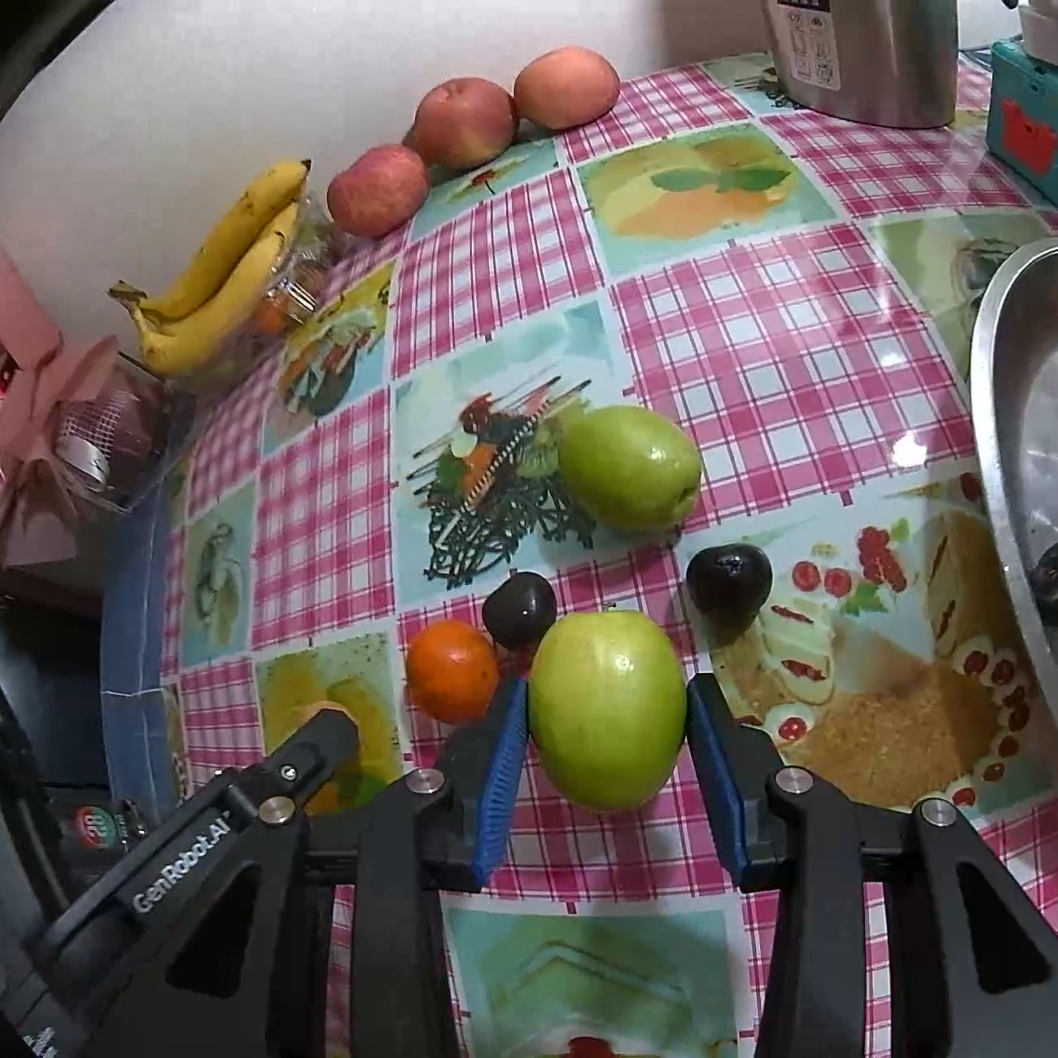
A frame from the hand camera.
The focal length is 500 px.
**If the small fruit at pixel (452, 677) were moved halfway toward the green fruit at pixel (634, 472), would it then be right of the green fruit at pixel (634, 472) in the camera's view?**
no

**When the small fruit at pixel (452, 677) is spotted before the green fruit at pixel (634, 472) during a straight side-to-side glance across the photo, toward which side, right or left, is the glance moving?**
right

